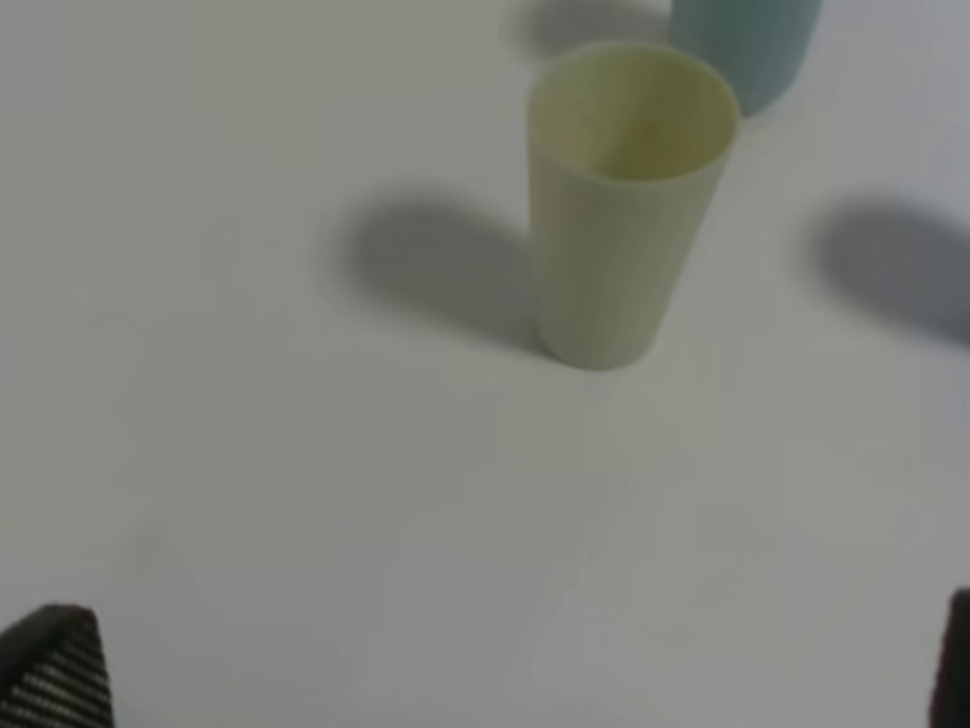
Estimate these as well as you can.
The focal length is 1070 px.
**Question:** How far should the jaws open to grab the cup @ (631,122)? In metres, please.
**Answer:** Looks like 0.051 metres.

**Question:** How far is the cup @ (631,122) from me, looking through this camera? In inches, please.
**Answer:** That's 13.0 inches.

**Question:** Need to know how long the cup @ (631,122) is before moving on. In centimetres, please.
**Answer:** 10.4 centimetres.

